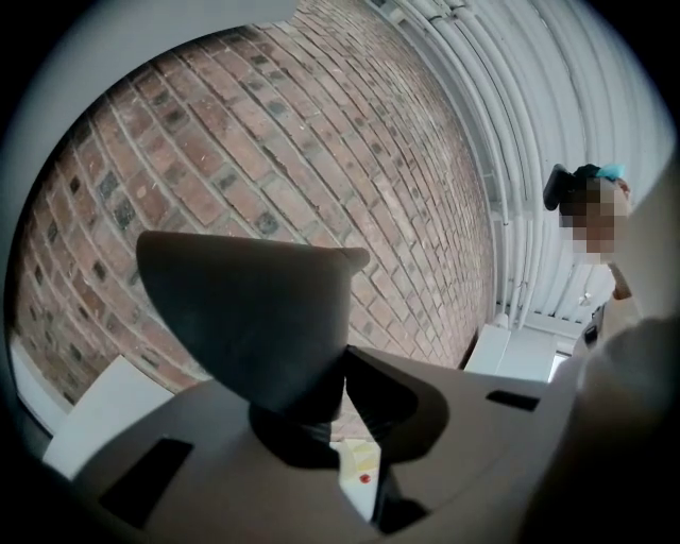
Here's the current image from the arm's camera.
- How long would a straight line from pixel (x=417, y=139) to pixel (x=366, y=220) be? (Unit: inches)
- Pixel (x=417, y=139) and pixel (x=366, y=220) sit about 16.3 inches from each other.
- How long would a straight line from pixel (x=474, y=238) to pixel (x=230, y=213) be? (Unit: inches)
- Pixel (x=474, y=238) and pixel (x=230, y=213) sit about 47.1 inches from each other.
- How long would a straight line from pixel (x=470, y=224) to pixel (x=411, y=271) be? (Unit: inches)
- Pixel (x=470, y=224) and pixel (x=411, y=271) sit about 25.4 inches from each other.
- Which is the more distant of pixel (x=470, y=224) and pixel (x=227, y=210)?
- Seen from the camera, of pixel (x=470, y=224) and pixel (x=227, y=210) the further one is pixel (x=470, y=224).
